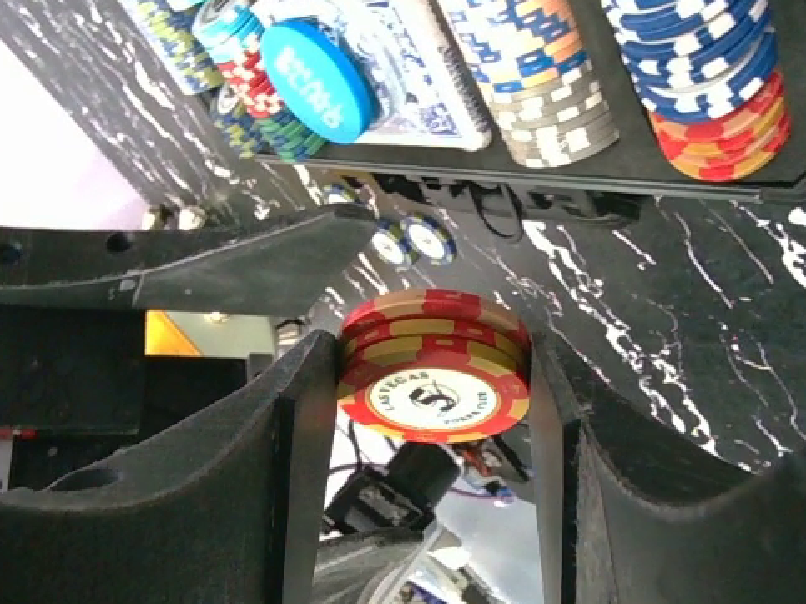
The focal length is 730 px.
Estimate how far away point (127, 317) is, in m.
0.235
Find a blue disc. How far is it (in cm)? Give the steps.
Pixel: (316, 79)
Edges: (266, 31), (364, 129)
Span in the image = √((364 - 266)² + (129 - 31)²) = 139 px
Actual span ≈ 4.8 cm
Distance = focal length × actual span / span in the image = 730 × 4.8 / 139 = 25.2 cm
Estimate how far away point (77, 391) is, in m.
0.219
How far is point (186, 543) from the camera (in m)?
0.069
